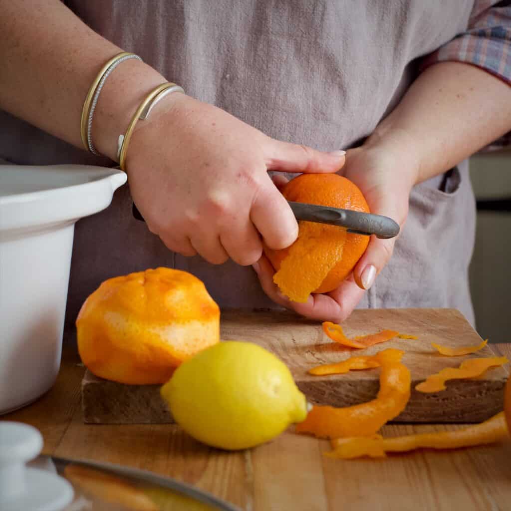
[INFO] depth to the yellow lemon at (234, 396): 22.7 inches
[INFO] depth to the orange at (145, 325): 24.7 inches
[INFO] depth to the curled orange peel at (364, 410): 25.1 inches
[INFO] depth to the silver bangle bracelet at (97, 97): 28.3 inches
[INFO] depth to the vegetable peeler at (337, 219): 27.5 inches
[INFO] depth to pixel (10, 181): 28.1 inches
